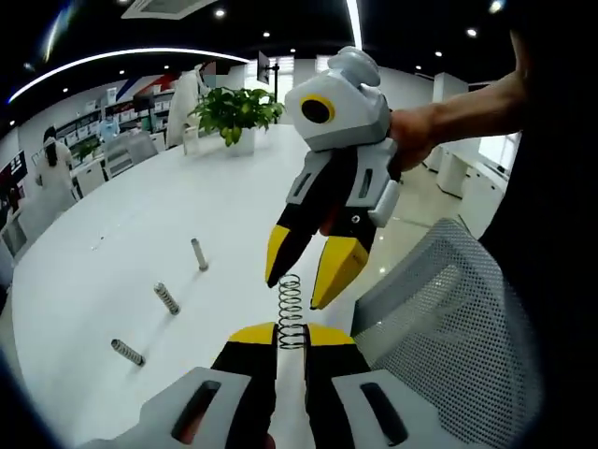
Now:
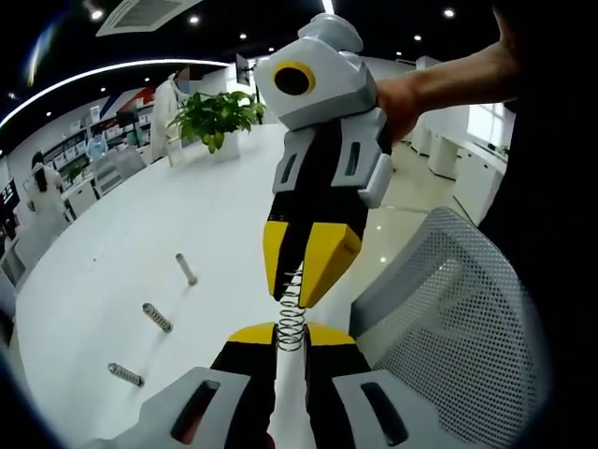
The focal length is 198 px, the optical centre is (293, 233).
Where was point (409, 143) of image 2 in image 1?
hidden
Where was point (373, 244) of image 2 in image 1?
[377, 253]
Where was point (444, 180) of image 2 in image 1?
[451, 197]
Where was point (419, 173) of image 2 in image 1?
[426, 188]
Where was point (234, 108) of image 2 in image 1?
[254, 106]
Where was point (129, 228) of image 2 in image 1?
[140, 211]
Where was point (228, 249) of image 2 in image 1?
[240, 240]
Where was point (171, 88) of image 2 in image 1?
[195, 78]
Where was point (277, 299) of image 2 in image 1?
moved
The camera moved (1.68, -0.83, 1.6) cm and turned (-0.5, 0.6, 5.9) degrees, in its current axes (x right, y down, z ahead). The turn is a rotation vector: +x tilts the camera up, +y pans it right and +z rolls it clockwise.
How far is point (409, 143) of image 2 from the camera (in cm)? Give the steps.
Match in image 1: hidden, so can't triangulate
Depth by eye ≈ 423.6 cm
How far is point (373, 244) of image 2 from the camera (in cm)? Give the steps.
Match in image 1: (377, 253)
Lens distortion: small
With the camera's turn undone = (377, 253) rotated by (0.5, -0.6, -5.9) degrees = (376, 243)
Shift in x = 376 - 373 = 3 px, too small to triangulate
Depth by eye ≈ 153.0 cm
